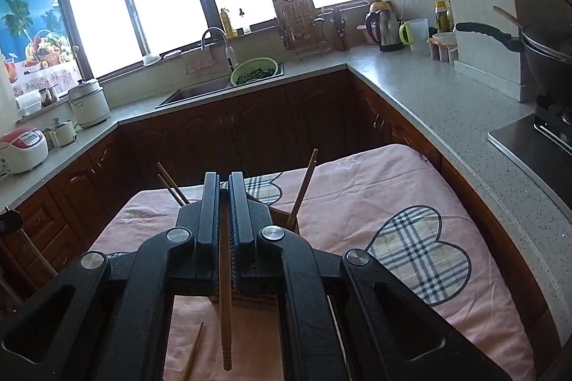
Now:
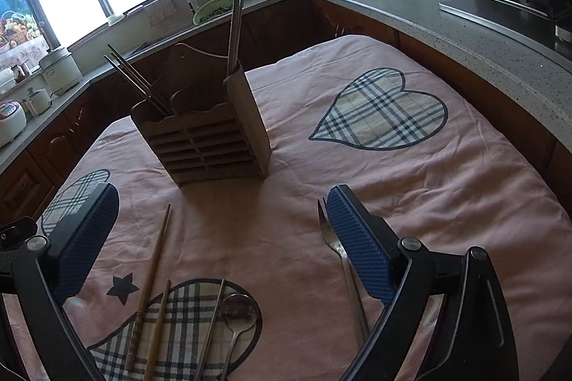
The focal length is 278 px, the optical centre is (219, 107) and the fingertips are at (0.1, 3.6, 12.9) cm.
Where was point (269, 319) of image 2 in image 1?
out of view
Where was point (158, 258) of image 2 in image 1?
[190, 372]
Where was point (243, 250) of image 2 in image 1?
[268, 380]
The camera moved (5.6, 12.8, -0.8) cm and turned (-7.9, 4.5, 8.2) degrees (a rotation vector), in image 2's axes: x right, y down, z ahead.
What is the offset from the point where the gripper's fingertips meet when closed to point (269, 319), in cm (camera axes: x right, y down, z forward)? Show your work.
Same point in image 1: out of view, so can't triangulate
Depth by eye: about 16.8 cm
Right of the camera: about 3.9 cm
Down from the camera: about 16.6 cm
From the fingertips = (right, down, depth) - fingertips = (3.9, 16.6, 16.8) - (0.1, 3.6, 12.9) = (3.8, 13.0, 3.9) cm
Between the fingers? no
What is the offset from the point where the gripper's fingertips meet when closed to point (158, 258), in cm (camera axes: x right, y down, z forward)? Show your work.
Same point in image 1: (190, 372)
Lens distortion: too large to triangulate
Depth by eye: about 27.0 cm
Right of the camera: about -6.8 cm
Down from the camera: about 16.7 cm
From the fingertips = (right, down, depth) - fingertips = (-6.8, 16.7, 27.0) - (0.1, 3.6, 12.9) = (-6.9, 13.1, 14.1) cm
Between the fingers? no
